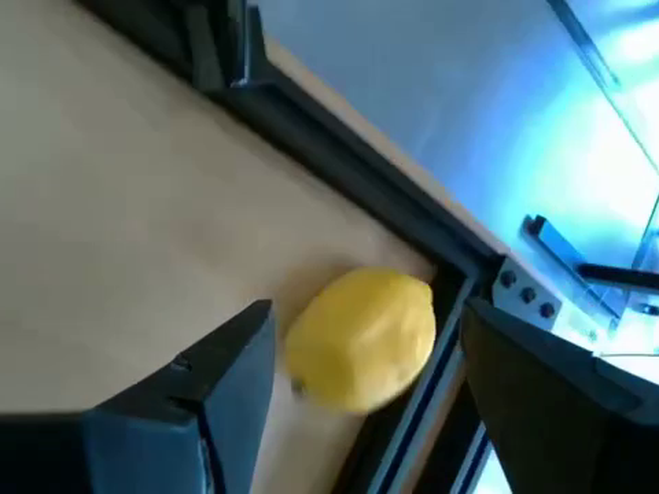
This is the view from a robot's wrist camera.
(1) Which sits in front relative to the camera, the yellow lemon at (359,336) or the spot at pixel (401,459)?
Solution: yellow lemon at (359,336)
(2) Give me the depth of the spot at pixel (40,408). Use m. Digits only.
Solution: 0.150
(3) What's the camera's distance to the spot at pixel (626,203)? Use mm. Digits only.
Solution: 1828
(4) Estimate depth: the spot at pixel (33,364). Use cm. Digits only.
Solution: 14.7
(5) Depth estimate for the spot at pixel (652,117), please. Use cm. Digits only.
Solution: 190.1
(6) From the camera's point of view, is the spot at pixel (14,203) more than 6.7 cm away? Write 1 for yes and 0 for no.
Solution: 1
